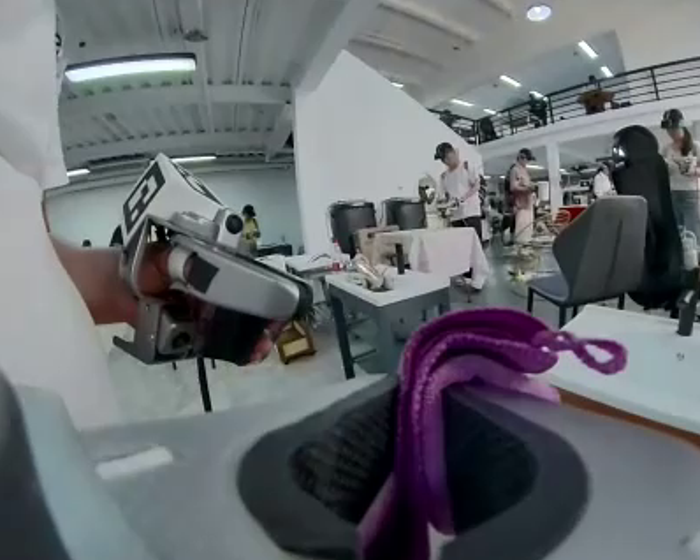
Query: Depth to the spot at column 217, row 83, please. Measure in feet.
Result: Maybe 8.9 feet.
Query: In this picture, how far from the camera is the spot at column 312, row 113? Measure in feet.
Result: Around 9.6 feet.
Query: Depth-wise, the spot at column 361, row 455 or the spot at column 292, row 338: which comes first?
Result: Closer: the spot at column 361, row 455
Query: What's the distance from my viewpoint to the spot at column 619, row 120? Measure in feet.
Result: That's 9.2 feet.
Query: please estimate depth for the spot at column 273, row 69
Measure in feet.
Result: Approximately 8.5 feet.
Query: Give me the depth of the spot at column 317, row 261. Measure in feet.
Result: The spot at column 317, row 261 sits about 8.3 feet away.
